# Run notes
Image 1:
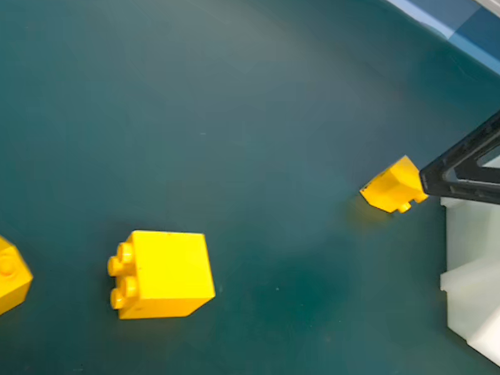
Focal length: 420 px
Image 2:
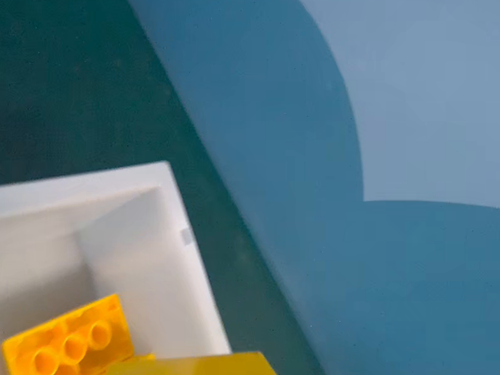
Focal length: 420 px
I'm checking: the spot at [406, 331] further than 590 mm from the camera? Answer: nope
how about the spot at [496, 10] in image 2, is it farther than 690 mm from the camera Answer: nope
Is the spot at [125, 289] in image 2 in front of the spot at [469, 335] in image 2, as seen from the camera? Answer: yep
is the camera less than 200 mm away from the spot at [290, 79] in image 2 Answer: nope
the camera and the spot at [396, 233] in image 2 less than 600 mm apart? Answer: yep
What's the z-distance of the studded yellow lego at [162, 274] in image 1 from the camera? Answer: 185 mm from the camera.
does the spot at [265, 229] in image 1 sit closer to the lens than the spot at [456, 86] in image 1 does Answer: yep
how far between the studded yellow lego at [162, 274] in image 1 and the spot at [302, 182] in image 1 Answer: About 159 mm, straight-line.
